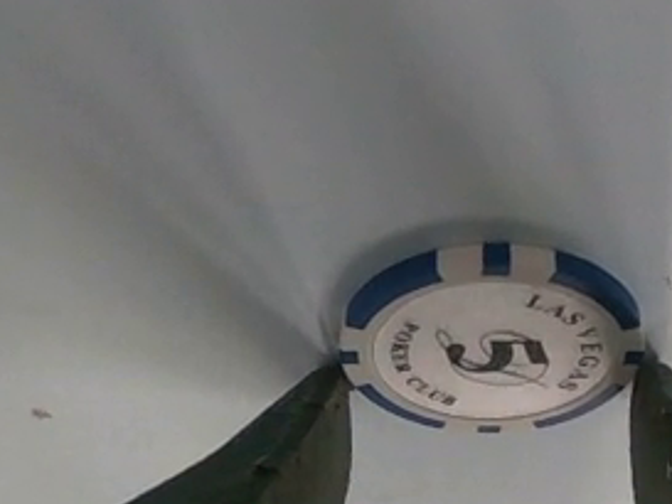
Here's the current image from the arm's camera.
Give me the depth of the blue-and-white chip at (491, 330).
around 13.3cm
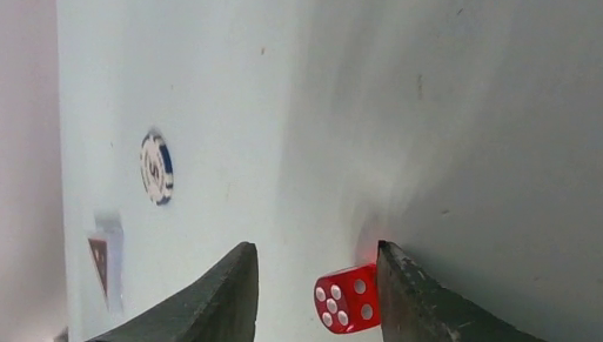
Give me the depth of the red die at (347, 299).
around 14.6cm
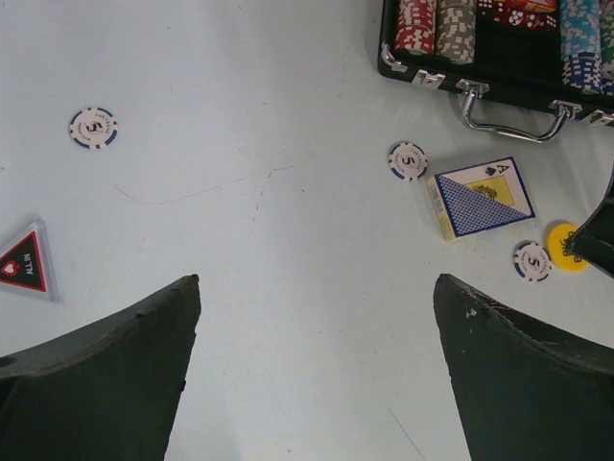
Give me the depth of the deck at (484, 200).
around 39.2cm
